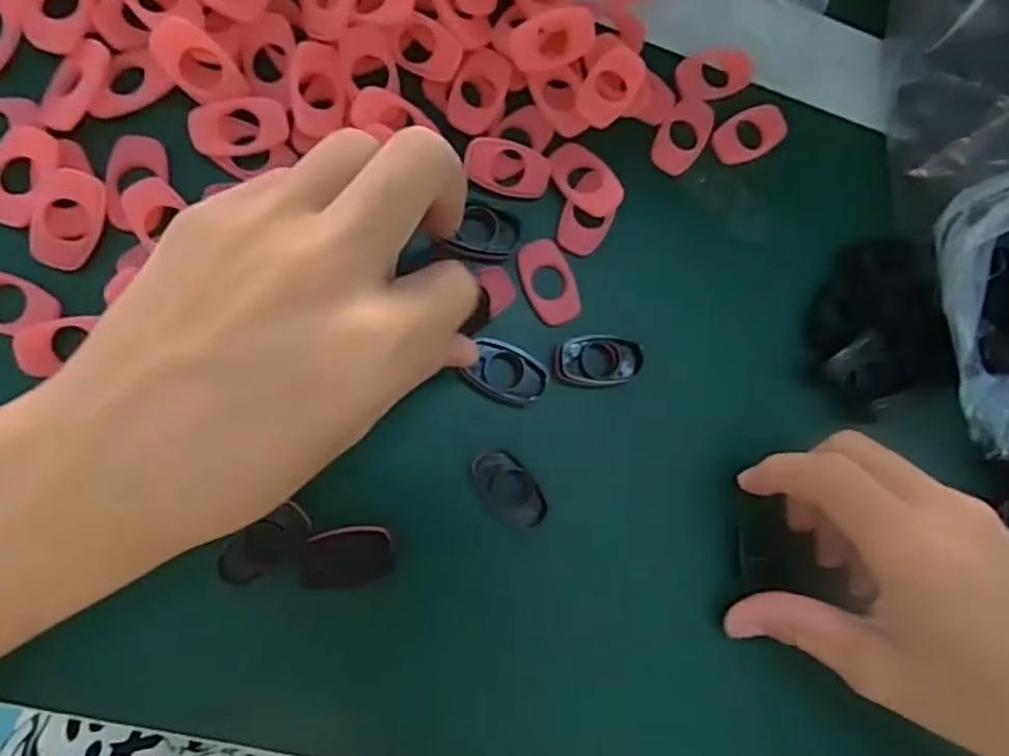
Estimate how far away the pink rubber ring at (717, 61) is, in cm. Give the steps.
Endpoints: (675, 82), (753, 66)
Actual size ≈ 3.2 cm
Apparent size = √((753 - 675)² + (82 - 66)²) = 80 px
Focal length ≈ 680 px
Distance = focal length × actual size / apparent size = 680 × 3.2 / 80 = 27.2 cm
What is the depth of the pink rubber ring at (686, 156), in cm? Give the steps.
Endpoints: (703, 101), (660, 170)
Actual size ≈ 3.2 cm
Apparent size = √((703 - 660)² + (170 - 101)²) = 81 px
Distance = focal length × actual size / apparent size = 680 × 3.2 / 81 = 26.9 cm
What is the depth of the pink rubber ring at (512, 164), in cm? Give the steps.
Endpoints: (465, 153), (548, 181)
Actual size ≈ 3.3 cm
Apparent size = √((548 - 465)² + (181 - 153)²) = 88 px
Distance = focal length × actual size / apparent size = 680 × 3.3 / 88 = 25.5 cm
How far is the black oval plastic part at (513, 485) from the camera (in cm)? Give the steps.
Endpoints: (480, 454), (535, 526)
Actual size ≈ 3.4 cm
Apparent size = √((535 - 480)² + (526 - 454)²) = 91 px
Distance = focal length × actual size / apparent size = 680 × 3.4 / 91 = 25.4 cm
